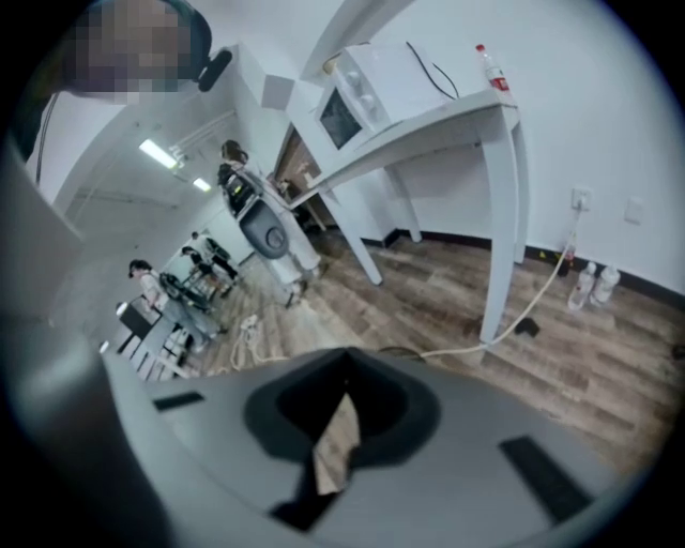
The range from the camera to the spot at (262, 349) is 112.2 centimeters.
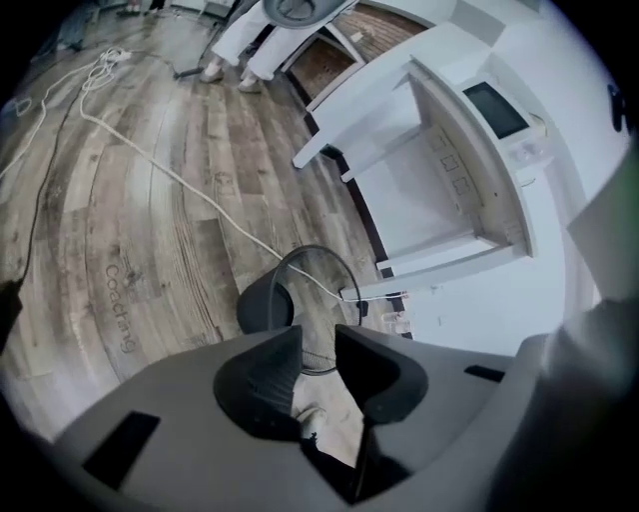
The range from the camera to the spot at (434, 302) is 86.2 centimeters.
